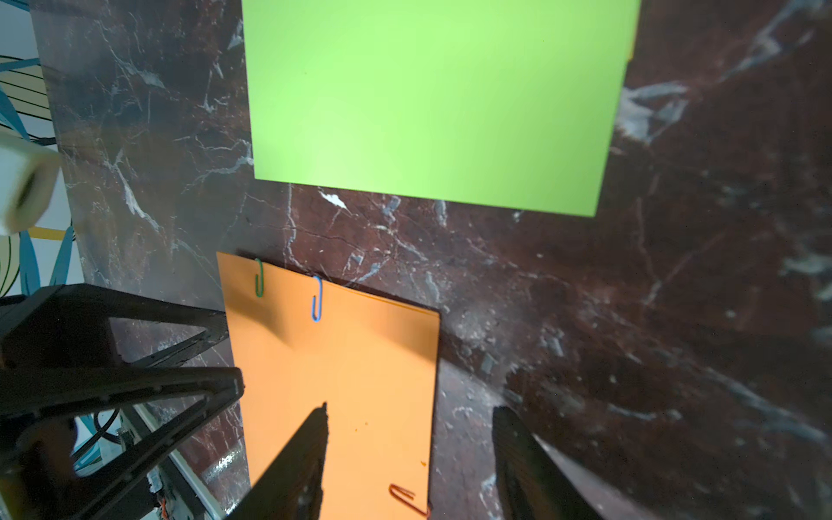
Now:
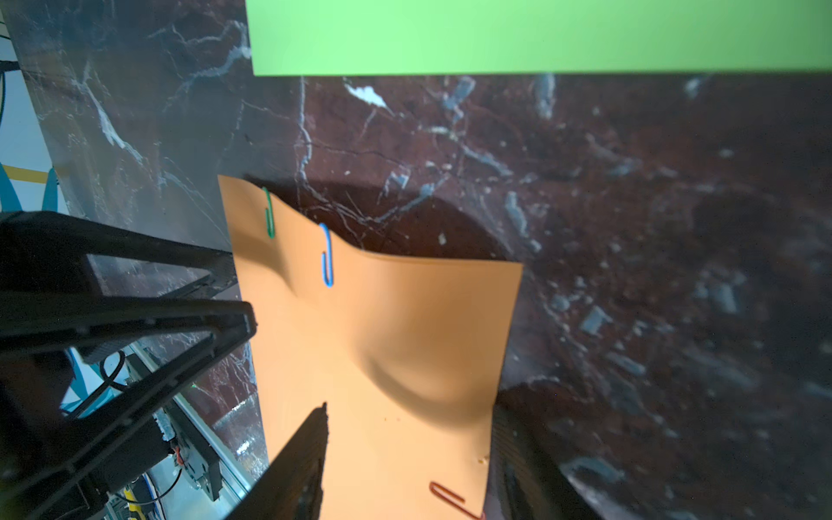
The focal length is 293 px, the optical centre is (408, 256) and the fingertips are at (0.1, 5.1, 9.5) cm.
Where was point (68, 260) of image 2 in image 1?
[95, 324]
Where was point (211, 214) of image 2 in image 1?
[214, 276]
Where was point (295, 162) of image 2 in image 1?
[283, 240]
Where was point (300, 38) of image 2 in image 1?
[289, 159]
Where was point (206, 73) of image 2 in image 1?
[219, 171]
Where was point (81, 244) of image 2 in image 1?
[106, 309]
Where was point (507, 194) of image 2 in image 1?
[426, 273]
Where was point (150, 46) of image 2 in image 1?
[175, 146]
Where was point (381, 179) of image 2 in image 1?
[345, 257]
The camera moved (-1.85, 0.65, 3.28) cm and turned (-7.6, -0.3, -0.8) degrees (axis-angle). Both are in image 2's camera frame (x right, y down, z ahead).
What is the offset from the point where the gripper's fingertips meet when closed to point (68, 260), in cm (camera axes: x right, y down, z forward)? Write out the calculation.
In image 1: (95, 324)
Lens distortion: small
Without the rotation = (95, 324) rotated by (7.6, 0.3, 0.8) degrees = (104, 280)
Parallax in x = 104 - 68 = 36 px
Pixels from centre = 104 - 408 = -304 px
Depth = (focal length * move right - pixels from centre * move ahead) / parallax = (293 * (-1.85) - (-304) * 3.28) / 36 = (-542.05 - (-997.12)) / 36 = 455.07 / 36 = 12.6 cm
Right of the camera = (x - centre x) * depth / focal length = (68 - 408) * 12.6 / 293 = -14.6 cm
Down from the camera = (y - centre y) * depth / focal length = (260 - 256) * 12.6 / 293 = 0.2 cm
From the fingertips = (right, down, depth) - fingertips = (-14.6, 0.2, 12.6) - (0.1, 5.1, 9.5) = (-14.7, -4.9, 3.1) cm
If I closed now, would that point be between the fingertips? no
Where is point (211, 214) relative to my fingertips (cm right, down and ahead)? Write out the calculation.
In image 1: (214, 276)
Lens distortion: small, but non-square pixels can throw off triangulation
Estimated depth ~ 16.4 cm
Right of the camera ~ -11.1 cm
Down from the camera ~ -2.2 cm
From the fingertips = (right, down, depth) - fingertips = (-11.1, -2.2, 16.4) - (0.1, 5.1, 9.5) = (-11.2, -7.3, 6.9) cm
If I closed now, would that point be between the fingertips? no
